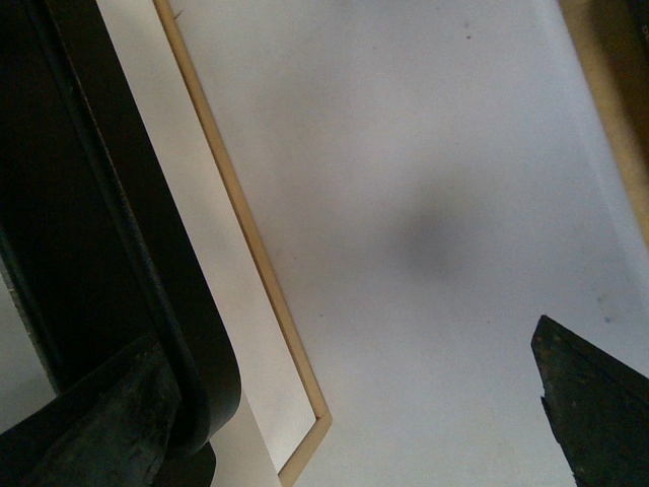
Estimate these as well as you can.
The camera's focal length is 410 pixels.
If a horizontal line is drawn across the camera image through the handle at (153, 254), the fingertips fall below it.
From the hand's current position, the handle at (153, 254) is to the left.
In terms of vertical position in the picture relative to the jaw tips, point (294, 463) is further down.
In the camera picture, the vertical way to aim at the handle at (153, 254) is up.
